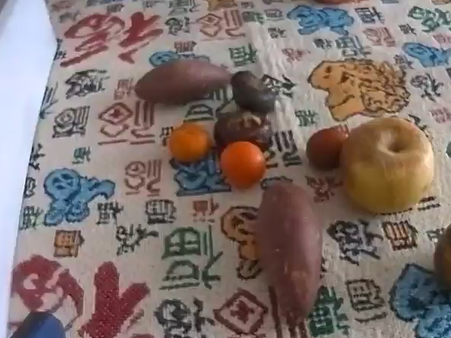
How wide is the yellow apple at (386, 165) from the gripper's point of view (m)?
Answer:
0.062
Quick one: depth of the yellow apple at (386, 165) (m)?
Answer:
0.283
